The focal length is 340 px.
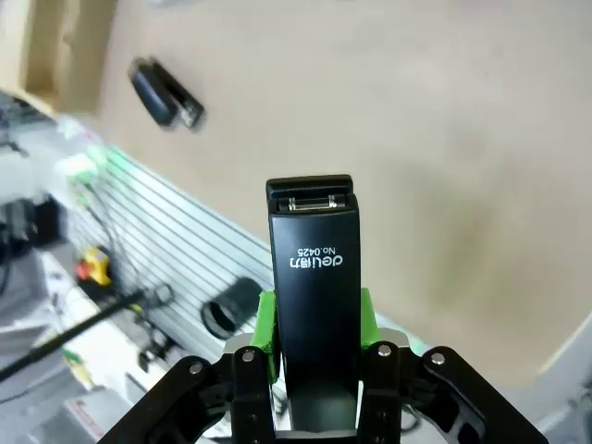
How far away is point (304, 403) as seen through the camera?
0.112 meters

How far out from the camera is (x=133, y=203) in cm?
71.3

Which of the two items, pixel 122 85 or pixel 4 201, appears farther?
pixel 4 201

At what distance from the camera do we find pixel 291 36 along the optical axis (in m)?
0.302

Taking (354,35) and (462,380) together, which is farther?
(354,35)

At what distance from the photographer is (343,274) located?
0.337 feet

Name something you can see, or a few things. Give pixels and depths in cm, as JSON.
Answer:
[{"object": "black stapler", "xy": [314, 305], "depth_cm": 10.4}]

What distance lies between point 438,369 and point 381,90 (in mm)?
260

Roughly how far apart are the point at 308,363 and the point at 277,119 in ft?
0.923

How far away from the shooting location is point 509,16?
207 mm

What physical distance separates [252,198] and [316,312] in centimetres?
29.2

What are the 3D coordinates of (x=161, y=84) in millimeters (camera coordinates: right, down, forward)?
(-159, -171, 355)

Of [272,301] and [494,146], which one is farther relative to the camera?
[494,146]

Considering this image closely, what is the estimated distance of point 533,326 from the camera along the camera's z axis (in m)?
0.278

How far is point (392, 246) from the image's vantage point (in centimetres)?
32.7

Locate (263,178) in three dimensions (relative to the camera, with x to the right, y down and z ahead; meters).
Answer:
(-0.036, -0.056, 0.370)

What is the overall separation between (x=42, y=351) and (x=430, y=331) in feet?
1.874

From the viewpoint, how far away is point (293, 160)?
0.346m
